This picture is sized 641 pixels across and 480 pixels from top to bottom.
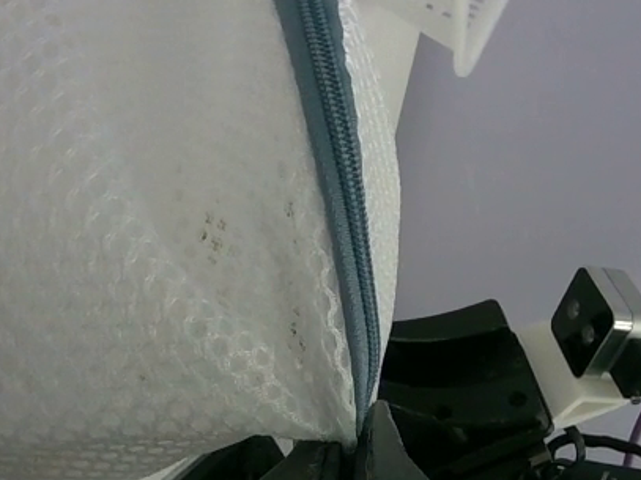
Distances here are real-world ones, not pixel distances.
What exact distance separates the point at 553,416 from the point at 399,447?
19.3 centimetres

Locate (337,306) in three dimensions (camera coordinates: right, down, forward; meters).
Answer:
(0.003, 0.012, 0.106)

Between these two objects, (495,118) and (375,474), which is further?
(495,118)

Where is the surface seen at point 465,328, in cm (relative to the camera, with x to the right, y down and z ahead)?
(6.9, 4.2, 28.6)

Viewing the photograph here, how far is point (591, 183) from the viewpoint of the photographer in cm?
66.0

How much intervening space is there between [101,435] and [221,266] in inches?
1.53

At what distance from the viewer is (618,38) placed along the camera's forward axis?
24.78 inches

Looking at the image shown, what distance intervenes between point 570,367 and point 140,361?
0.738 feet

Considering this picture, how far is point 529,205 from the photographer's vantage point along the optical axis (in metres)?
0.690

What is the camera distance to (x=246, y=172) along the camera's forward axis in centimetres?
11.5

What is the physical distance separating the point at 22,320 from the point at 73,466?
0.099ft

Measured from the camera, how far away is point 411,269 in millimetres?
758

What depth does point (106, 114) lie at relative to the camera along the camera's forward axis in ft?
0.405

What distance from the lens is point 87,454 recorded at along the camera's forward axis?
11.9 centimetres

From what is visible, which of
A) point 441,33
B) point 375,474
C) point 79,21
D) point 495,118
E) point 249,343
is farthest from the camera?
point 495,118

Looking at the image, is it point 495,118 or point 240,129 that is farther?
point 495,118

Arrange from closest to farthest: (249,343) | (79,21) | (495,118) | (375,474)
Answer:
(375,474)
(249,343)
(79,21)
(495,118)

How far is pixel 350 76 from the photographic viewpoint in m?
0.115

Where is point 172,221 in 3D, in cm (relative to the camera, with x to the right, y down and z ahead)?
(-2.7, -0.3, 11.7)

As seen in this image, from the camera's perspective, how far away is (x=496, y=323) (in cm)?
28.5

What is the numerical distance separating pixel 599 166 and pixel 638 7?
6.46 inches

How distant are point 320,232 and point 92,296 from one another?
0.043 metres

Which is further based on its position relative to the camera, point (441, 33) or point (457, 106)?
point (457, 106)
